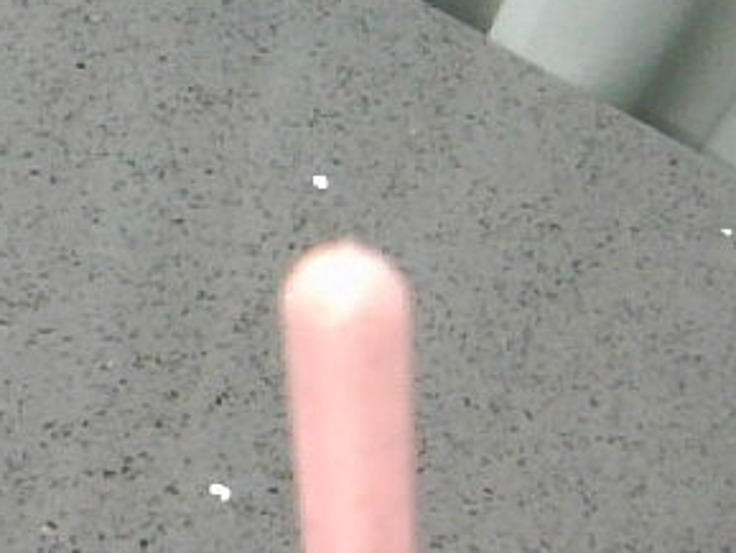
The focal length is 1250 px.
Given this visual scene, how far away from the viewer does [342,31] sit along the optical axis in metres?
0.438

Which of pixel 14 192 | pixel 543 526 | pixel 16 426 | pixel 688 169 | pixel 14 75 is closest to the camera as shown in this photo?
pixel 16 426

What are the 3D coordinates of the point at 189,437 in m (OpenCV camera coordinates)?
(-0.046, 0.041, 0.317)

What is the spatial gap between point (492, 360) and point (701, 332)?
0.070m

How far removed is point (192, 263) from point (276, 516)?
0.083 metres

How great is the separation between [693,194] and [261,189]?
0.147m

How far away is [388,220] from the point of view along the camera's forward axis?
38.6 cm

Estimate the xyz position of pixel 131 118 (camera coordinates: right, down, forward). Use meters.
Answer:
(-0.073, -0.049, 0.386)

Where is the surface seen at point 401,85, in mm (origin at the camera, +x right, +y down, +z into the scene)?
(11, -64, 428)

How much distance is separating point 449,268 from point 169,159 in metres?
0.091

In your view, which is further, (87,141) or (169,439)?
(87,141)

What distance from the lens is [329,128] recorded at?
0.406 m

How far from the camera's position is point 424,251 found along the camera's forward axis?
0.381 metres

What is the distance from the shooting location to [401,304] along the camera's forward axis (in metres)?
0.081

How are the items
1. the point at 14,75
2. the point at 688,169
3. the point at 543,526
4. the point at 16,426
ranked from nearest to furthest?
the point at 16,426
the point at 543,526
the point at 14,75
the point at 688,169

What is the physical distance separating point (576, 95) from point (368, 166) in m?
0.091

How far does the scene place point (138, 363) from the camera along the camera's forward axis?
328 mm

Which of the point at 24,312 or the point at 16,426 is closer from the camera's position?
the point at 16,426

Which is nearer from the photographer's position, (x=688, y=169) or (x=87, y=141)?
(x=87, y=141)

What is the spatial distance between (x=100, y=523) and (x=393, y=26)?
0.733ft

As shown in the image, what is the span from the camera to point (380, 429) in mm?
83

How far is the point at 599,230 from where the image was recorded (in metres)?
0.406

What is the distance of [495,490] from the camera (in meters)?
0.331
